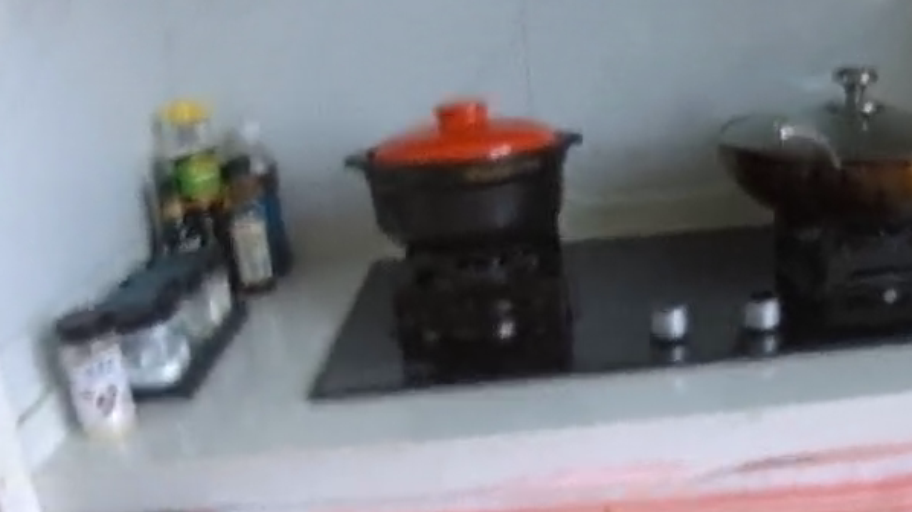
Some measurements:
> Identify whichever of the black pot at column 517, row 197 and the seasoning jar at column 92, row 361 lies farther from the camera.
The black pot sits farther back.
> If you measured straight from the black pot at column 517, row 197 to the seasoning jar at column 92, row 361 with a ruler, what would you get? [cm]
About 44.4cm apart.
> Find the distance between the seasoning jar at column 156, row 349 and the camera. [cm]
Close to 83.9cm.
